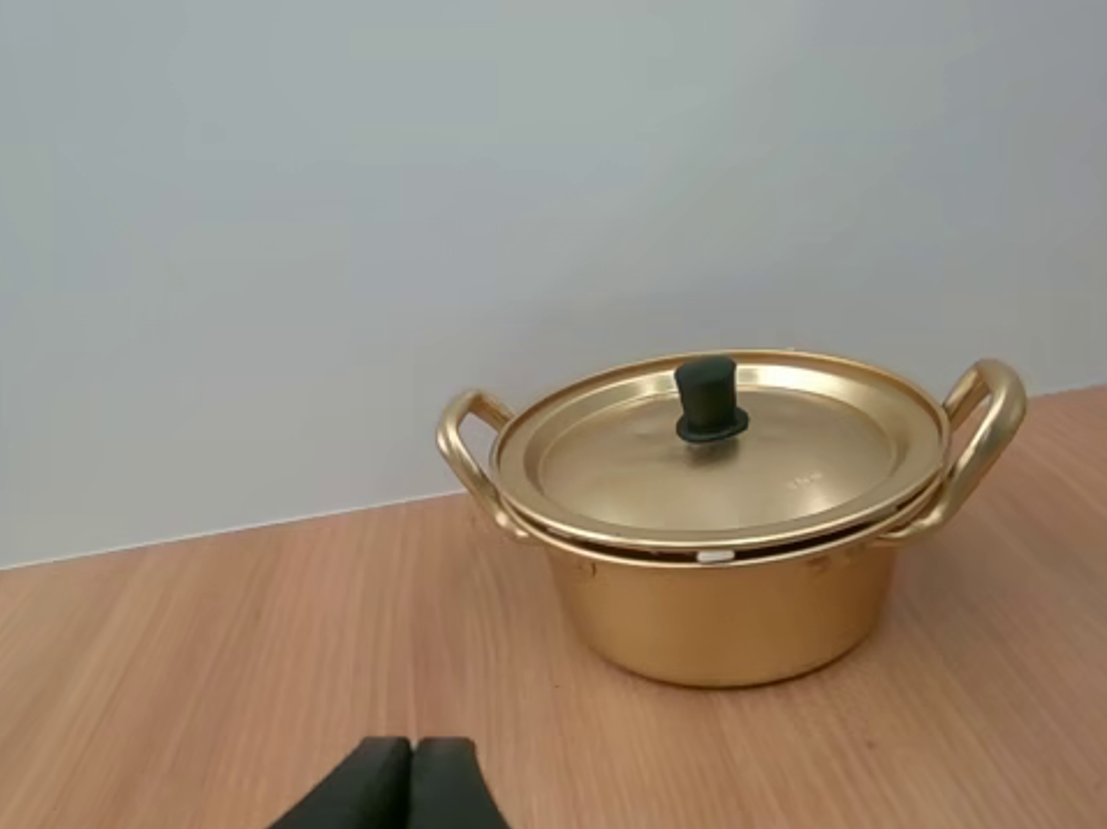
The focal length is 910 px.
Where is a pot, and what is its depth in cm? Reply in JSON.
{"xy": [721, 503], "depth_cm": 29.8}
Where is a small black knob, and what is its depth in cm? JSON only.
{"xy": [712, 417], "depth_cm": 32.8}
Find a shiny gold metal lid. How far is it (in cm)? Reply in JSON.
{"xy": [640, 457], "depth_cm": 33.2}
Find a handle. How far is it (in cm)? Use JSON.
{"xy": [994, 383], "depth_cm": 29.8}
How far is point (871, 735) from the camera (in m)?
0.30
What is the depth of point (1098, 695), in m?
0.29
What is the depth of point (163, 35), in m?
0.38
